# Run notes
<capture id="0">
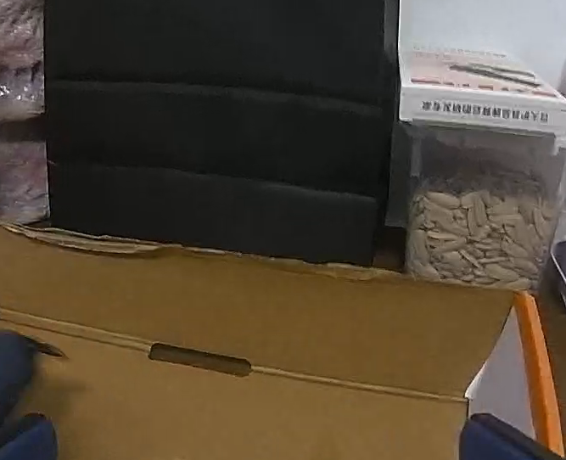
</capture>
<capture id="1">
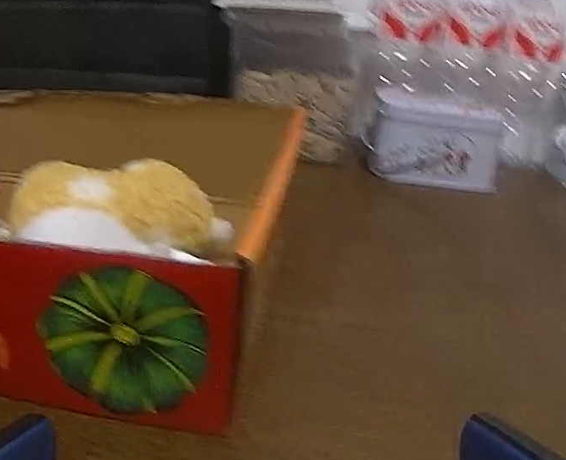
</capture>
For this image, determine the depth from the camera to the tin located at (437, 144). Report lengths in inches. 19.5
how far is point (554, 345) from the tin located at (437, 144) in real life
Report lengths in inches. 9.3
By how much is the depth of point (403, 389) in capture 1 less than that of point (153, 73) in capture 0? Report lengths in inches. 6.8
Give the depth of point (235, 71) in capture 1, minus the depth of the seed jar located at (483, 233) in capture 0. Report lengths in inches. 4.4
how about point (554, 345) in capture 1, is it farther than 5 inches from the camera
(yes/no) yes
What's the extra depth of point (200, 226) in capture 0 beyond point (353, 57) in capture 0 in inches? 3.0
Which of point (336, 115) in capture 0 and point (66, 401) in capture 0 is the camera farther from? point (336, 115) in capture 0
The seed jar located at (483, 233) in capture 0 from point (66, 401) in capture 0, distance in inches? 10.8
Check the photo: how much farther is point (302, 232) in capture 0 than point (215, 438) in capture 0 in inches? 5.8
